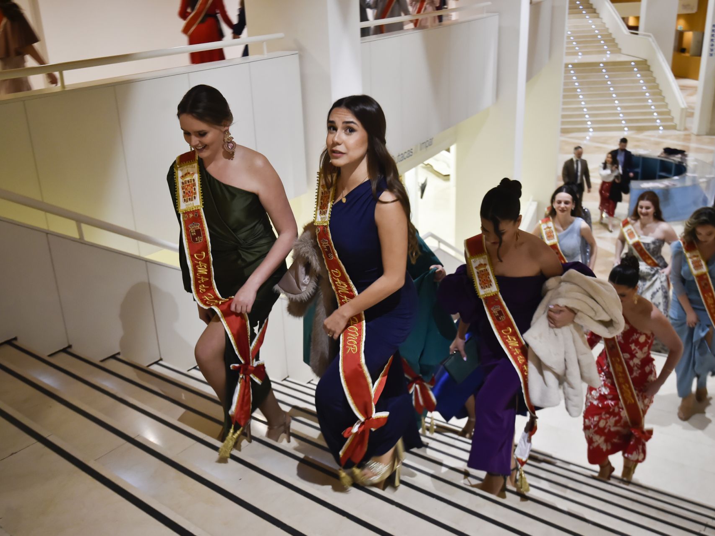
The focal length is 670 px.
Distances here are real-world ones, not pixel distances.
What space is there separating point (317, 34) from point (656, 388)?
364 centimetres

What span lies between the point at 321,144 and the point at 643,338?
3.14 m

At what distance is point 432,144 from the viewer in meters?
10.4

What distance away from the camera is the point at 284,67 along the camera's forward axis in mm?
5414

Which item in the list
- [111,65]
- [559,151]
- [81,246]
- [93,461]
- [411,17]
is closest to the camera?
[93,461]

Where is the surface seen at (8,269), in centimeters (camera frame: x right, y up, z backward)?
(-194, -1, -367)

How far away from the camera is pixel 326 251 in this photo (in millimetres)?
2706

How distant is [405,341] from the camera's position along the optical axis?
3.42 meters

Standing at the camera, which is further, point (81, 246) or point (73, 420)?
point (81, 246)

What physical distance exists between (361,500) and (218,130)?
5.46ft

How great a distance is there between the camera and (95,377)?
3.79 m

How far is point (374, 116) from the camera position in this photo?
2.54m

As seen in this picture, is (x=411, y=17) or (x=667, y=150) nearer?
(x=411, y=17)

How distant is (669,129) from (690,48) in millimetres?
9339

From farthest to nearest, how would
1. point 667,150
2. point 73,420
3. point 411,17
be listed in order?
point 667,150 → point 411,17 → point 73,420

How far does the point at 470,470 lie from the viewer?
3.61 meters

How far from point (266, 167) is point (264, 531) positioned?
144 centimetres

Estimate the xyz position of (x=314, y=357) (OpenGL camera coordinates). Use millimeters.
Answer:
(-192, -403, -3000)

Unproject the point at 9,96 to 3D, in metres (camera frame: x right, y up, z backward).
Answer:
(-2.00, 0.99, -3.80)

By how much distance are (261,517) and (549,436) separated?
3720mm

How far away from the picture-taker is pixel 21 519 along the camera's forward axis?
7.61 feet

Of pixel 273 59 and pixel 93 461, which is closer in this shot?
pixel 93 461

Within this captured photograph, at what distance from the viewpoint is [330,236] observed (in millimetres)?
2661
